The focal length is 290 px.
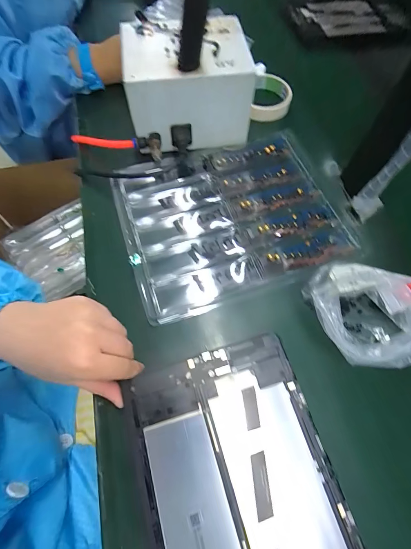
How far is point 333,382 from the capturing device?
630 millimetres

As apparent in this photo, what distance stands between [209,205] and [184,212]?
0.112 ft

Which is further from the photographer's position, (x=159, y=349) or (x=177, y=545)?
(x=159, y=349)

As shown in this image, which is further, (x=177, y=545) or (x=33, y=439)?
(x=33, y=439)

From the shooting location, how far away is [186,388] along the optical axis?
262 mm

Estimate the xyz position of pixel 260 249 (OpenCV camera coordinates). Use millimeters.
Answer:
(67, -31, 348)

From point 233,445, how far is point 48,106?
55.8 centimetres

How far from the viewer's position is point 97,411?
27.9 cm

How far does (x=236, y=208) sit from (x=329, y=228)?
12.2 centimetres

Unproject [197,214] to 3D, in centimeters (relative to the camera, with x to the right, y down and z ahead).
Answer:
(-1.0, -7.6, 36.5)

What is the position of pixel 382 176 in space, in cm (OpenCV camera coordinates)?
(20.0, -11.0, 32.3)

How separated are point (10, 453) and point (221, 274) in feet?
0.925

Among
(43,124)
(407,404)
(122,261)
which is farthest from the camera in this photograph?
(407,404)

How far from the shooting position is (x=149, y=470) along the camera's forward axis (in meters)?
0.242

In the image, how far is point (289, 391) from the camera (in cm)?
26.4

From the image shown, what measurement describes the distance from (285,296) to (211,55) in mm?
303

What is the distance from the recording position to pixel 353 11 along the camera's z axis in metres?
0.600

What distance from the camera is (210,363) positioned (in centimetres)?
27.1

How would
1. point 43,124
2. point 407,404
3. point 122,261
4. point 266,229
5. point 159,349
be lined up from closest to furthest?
point 159,349, point 266,229, point 122,261, point 43,124, point 407,404

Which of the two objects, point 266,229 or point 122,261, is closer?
point 266,229

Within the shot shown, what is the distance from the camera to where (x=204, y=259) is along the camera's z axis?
0.340 metres

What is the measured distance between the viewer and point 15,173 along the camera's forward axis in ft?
2.128

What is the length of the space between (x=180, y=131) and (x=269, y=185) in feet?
0.463
